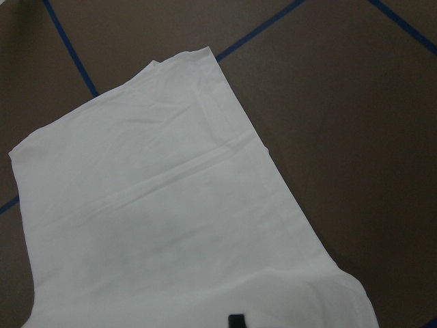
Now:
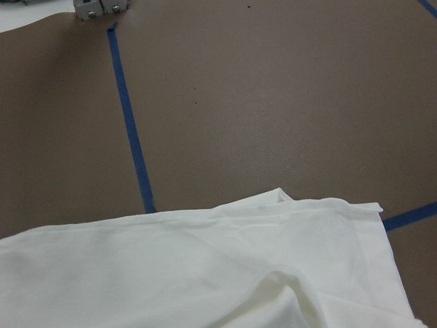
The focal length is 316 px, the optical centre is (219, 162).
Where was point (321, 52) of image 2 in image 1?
out of view
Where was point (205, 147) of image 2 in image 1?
[111, 54]
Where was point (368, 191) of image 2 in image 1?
[203, 43]
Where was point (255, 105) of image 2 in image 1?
[135, 18]
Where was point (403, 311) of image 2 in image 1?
[222, 94]
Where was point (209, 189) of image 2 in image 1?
[118, 76]
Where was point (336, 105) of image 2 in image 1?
out of view
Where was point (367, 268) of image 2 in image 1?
[203, 81]
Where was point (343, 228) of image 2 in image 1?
[189, 67]
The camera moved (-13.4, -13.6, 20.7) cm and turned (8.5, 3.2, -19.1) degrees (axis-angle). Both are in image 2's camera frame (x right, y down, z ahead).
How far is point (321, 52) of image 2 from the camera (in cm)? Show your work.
In image 1: out of view, so can't triangulate
Depth ≈ 37.5 cm
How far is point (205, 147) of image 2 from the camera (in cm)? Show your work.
In image 1: (111, 54)
Lens distortion: small
Without the rotation = (111, 54) rotated by (-8.5, -3.2, 19.1) degrees = (130, 71)
Shift in y = 71 - 147 = -76 px
Pixels from centre = 71 - 162 = -91 px
Depth = (focal length · move down - pixels from centre · move ahead) / shift = (316 · (-13.6) - (-91) · 20.7) / (-76) = (-4297.6 - (-1883.7)) / (-76) = -2413.9 / (-76) = 31.8 cm
